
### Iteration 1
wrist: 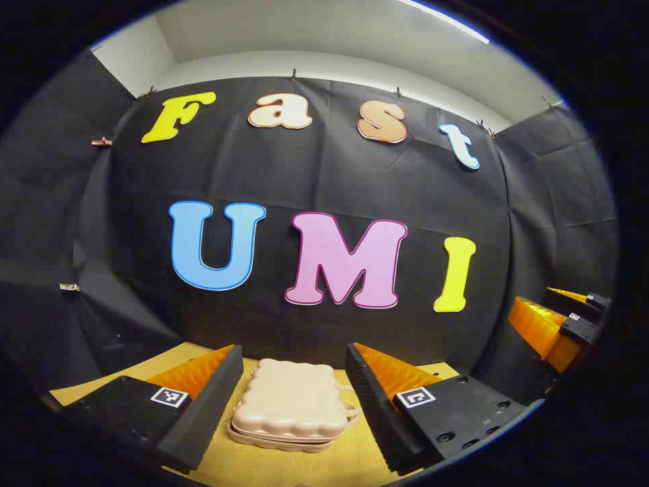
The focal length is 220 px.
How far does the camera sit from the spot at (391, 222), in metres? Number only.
0.660

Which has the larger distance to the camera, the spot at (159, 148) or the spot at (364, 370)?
spot at (159, 148)

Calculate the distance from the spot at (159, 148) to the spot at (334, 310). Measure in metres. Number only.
0.906


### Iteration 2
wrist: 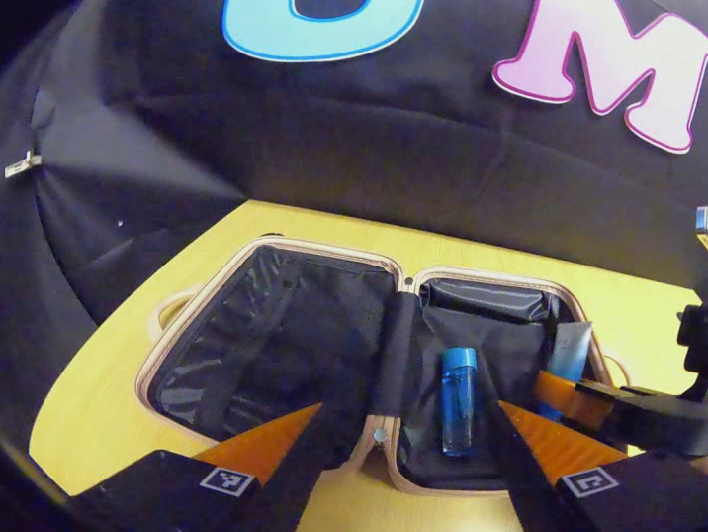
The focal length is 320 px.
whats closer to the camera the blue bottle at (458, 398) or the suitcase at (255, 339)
blue bottle


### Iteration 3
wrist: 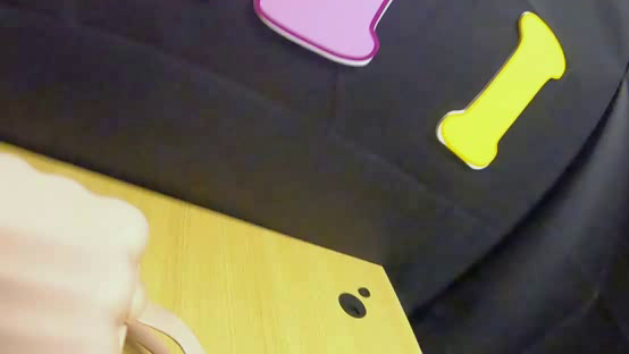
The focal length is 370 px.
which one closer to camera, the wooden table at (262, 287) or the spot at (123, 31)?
spot at (123, 31)

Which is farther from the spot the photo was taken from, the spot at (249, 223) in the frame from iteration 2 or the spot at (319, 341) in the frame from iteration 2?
spot at (249, 223) in the frame from iteration 2

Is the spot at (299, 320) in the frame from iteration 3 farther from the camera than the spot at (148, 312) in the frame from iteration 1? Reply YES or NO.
NO

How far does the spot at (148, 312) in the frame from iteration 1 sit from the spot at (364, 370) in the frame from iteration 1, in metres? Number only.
0.913

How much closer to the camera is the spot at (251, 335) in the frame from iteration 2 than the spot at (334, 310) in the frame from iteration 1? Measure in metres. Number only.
0.309

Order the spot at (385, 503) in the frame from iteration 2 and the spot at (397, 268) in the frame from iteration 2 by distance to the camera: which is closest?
spot at (385, 503) in the frame from iteration 2

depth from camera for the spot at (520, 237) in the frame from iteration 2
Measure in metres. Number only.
0.533

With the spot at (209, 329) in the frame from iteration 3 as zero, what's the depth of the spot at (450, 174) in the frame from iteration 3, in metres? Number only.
0.206

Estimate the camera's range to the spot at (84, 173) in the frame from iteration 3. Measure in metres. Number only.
0.463

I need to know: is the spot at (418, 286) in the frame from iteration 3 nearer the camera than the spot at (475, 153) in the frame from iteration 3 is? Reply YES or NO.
NO

